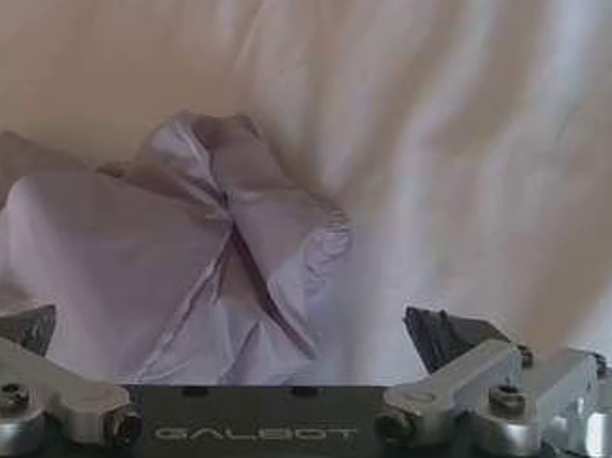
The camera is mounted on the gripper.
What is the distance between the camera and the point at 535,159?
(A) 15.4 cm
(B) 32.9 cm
(B)
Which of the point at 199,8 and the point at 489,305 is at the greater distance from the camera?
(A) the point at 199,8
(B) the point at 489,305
(A)
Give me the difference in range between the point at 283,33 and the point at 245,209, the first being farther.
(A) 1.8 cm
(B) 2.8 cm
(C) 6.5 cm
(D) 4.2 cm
(C)
